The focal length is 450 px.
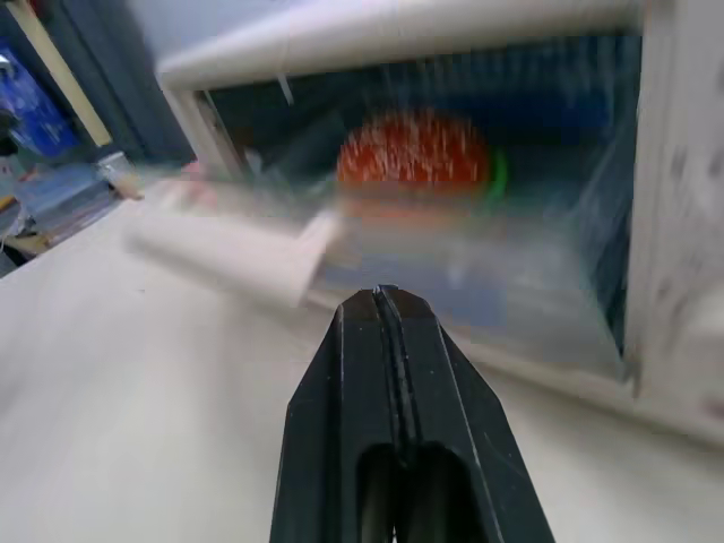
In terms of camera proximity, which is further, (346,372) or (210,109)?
(210,109)

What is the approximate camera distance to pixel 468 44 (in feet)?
0.51

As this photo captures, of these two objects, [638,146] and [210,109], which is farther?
[210,109]

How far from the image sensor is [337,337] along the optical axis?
0.251 ft

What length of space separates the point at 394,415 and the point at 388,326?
18mm

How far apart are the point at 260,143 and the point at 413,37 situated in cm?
17.4

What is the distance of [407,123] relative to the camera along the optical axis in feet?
0.91

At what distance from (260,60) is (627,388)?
215mm

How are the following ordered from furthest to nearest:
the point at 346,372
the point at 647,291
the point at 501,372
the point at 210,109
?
the point at 210,109
the point at 501,372
the point at 647,291
the point at 346,372

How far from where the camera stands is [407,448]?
0.06 meters

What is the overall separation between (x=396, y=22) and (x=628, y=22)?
76mm

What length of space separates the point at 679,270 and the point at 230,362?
0.28 meters

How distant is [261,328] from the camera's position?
34.1 centimetres

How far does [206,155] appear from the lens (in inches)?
11.84

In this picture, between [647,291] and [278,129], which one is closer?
[647,291]

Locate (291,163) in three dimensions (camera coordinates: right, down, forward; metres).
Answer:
(-0.047, -0.078, 0.330)

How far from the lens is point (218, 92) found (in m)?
0.28

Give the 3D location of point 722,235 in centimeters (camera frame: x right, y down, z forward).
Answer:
(10.1, -0.9, 12.2)

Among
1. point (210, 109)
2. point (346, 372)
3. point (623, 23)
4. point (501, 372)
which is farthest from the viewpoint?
point (210, 109)

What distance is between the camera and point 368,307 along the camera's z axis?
0.08 metres

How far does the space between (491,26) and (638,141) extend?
0.06 meters

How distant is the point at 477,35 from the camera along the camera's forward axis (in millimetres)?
148

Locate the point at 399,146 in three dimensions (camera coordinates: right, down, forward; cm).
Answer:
(2.7, -7.5, 27.3)
